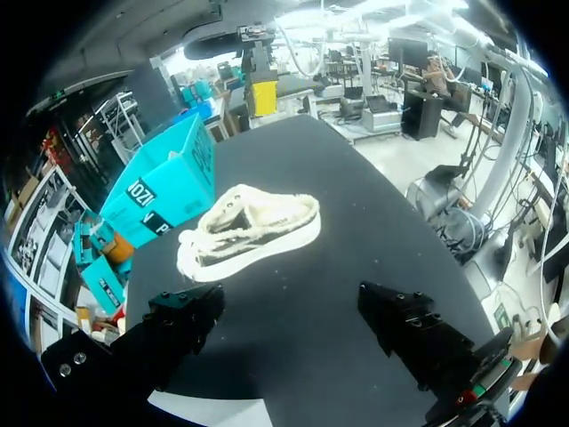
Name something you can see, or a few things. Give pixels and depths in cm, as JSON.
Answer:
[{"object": "sneaker", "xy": [250, 232], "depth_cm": 22.6}]

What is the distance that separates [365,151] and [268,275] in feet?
5.750

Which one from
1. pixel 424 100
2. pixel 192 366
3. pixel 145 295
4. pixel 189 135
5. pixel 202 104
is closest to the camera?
pixel 192 366

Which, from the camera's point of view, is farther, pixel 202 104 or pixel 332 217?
pixel 202 104

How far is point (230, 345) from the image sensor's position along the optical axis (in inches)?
8.76

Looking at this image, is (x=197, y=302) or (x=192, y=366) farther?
(x=192, y=366)

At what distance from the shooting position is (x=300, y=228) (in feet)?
0.922

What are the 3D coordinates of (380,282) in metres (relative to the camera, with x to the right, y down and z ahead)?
(0.132, 0.091, 0.241)

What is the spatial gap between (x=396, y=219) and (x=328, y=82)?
3.362m

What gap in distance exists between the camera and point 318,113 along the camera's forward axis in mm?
2340

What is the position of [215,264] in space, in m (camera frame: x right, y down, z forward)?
(-0.116, 0.070, 0.270)

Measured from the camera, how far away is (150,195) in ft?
1.049

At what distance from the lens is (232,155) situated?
563 millimetres

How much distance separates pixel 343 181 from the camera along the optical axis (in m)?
0.384

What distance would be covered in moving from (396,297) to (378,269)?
201 mm

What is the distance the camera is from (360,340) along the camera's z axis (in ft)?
0.648

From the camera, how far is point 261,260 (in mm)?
307

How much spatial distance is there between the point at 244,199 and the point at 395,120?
2100 mm
